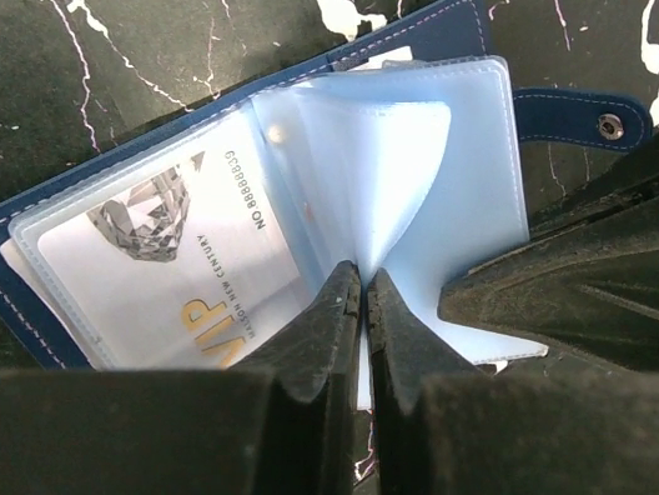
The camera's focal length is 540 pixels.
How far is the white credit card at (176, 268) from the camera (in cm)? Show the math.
Actual size ≈ 5.7 cm
Edge pixels: (74, 323), (275, 216)
Apparent size = √((275 − 74)² + (323 − 216)²) = 228 px
Distance from the camera = focal length × actual size / apparent size = 540 × 5.7 / 228 = 13.5 cm
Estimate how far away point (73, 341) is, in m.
0.139
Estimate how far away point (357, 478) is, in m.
0.105
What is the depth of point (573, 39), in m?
0.209
